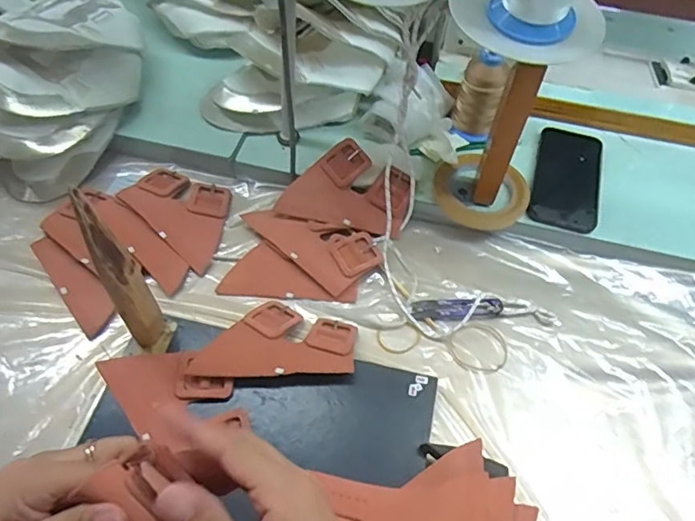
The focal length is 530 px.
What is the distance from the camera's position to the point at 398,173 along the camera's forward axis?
2.034 feet

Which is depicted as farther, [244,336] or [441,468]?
[244,336]

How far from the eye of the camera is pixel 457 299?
0.581 metres

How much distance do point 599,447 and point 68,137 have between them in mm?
668

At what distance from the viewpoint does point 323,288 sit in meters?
0.585

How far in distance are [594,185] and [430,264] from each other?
23.5 centimetres

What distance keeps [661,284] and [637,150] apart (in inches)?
7.61

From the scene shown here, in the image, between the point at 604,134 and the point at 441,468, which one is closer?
the point at 441,468

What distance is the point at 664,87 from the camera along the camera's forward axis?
2.450 ft

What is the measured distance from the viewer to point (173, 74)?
72.4 centimetres

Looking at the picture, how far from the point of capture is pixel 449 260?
0.617 m

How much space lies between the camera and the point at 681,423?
0.516 metres

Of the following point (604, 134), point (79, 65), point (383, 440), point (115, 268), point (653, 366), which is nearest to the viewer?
point (115, 268)

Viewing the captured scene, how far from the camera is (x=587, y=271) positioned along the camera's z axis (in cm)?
60.9

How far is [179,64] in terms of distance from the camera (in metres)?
0.732

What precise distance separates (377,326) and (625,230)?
12.65 inches

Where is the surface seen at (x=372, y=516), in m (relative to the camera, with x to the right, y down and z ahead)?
(0.020, 0.209, 0.429)

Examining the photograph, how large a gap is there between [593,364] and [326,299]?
0.290m

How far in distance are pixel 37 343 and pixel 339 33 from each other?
0.477 meters

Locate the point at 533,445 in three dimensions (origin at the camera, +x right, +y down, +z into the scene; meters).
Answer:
(0.179, 0.178, 0.506)

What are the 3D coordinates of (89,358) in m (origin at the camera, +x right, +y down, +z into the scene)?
(-0.260, 0.098, 0.533)

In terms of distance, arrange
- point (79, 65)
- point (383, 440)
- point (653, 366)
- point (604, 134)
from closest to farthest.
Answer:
point (383, 440), point (653, 366), point (79, 65), point (604, 134)
